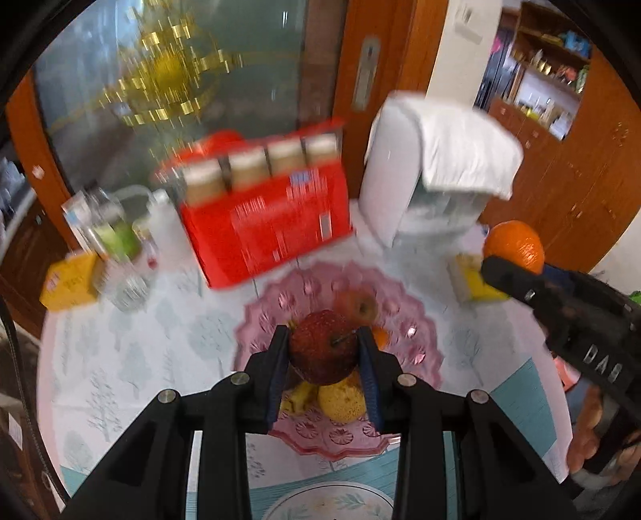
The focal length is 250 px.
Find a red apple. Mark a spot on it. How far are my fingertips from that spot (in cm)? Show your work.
Where the fingertips would meet: at (318, 335), depth ~ 13.1 cm
Red apple: at (323, 343), depth ~ 10.3 cm
Forward = object depth - fingertip depth = 10.3 - 13.1 = -2.8 cm
Right of the fingertips ~ 0.2 cm
Down from the fingertips ~ -0.4 cm
Distance = sqrt(forward**2 + right**2 + down**2) = sqrt((-2.8)**2 + 0.2**2 + (-0.4)**2) = 2.8 cm
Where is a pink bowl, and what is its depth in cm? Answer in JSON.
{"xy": [305, 291], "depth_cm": 36.5}
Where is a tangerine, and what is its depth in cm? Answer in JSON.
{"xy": [513, 241], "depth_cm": 10.8}
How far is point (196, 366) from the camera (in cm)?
31.7
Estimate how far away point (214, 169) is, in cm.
29.2
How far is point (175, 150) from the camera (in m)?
0.373
